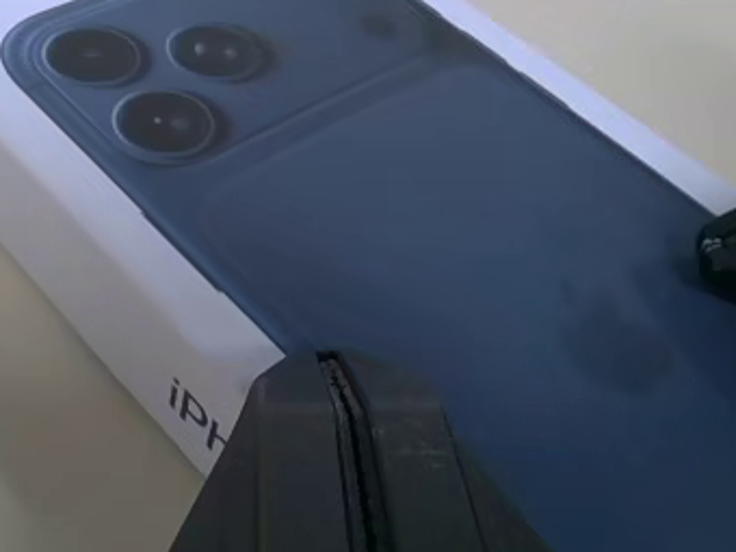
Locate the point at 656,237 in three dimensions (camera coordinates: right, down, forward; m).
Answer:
(0.042, -0.006, 0.133)

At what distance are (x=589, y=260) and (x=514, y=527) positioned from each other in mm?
64

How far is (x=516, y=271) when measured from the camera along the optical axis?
121mm

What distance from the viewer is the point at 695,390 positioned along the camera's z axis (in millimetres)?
116

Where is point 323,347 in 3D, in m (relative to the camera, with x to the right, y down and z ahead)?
(-0.006, 0.009, 0.104)

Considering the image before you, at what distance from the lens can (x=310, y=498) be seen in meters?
0.067

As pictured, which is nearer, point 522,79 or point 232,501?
point 232,501

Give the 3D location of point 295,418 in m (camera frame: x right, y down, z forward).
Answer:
(-0.007, 0.013, 0.078)

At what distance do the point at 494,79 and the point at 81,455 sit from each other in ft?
0.295

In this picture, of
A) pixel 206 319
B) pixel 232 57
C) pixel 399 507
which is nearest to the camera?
pixel 399 507

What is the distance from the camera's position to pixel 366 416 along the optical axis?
0.257ft

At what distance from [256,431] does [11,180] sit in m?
0.065

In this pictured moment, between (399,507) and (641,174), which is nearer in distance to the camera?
(399,507)

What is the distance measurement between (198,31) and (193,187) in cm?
3.4

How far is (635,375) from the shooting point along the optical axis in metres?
0.115

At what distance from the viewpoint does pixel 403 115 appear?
135 mm

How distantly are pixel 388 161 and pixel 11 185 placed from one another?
0.055 metres

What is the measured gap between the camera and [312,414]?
0.259 feet

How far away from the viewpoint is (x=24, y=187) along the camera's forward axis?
11.5 centimetres

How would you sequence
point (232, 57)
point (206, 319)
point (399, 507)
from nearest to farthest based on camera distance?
1. point (399, 507)
2. point (206, 319)
3. point (232, 57)

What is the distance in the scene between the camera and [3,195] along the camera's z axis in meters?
0.122

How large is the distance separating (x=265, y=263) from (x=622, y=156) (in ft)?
0.212

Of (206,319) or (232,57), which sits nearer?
(206,319)
